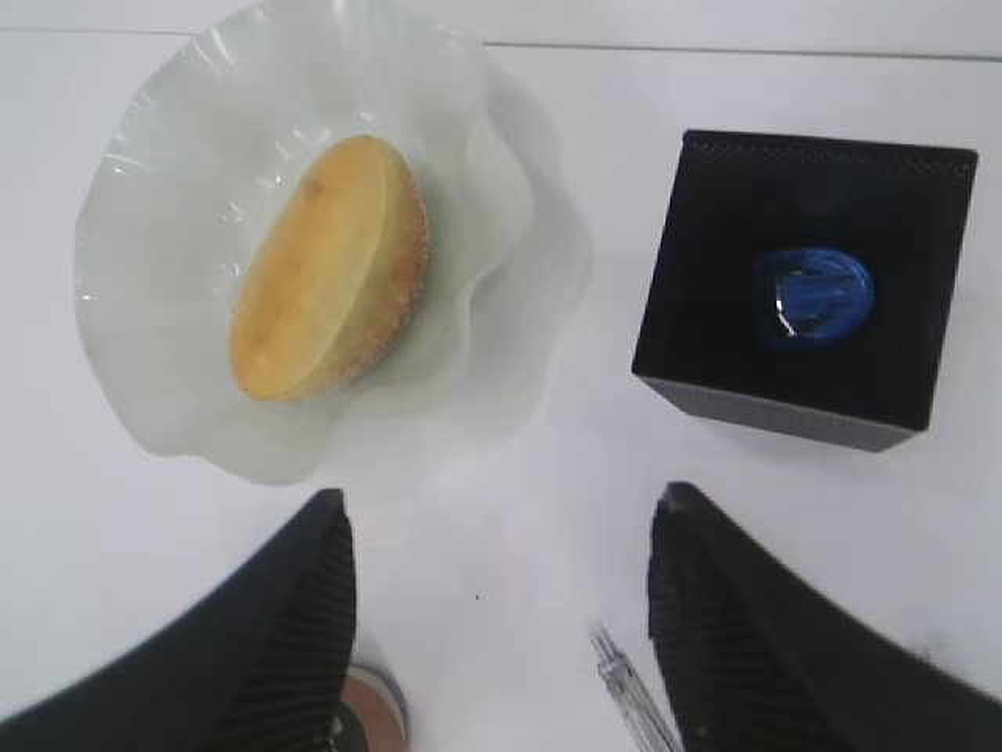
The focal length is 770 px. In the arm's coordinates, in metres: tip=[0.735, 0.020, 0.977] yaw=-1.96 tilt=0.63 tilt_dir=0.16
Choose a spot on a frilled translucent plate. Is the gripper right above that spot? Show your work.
Frilled translucent plate: pixel (147, 376)
Spot straight below the gripper: (663, 457)
Error right in the image ≈ -0.219 m
Error up in the image ≈ 0.037 m
Image right, in the arm's axes = (cos(yaw), sin(yaw)) = (cos(-1.96), sin(-1.96)) = (-0.379, -0.925)
Image up, in the arm's axes = (-sin(yaw), cos(yaw)) = (0.925, -0.379)
Move = error right · image right + error up · image up = -0.219 · (-0.379, -0.925) + 0.037 · (0.925, -0.379) = (0.117, 0.189) m
Target = tip + move = (0.735, 0.020) + (0.117, 0.189) = (0.852, 0.209) m
Distance to move = √(0.117² + 0.189²) = 0.222 m
Lined up (within 0.02 m)? 0.222 ≥ 0.02, so no
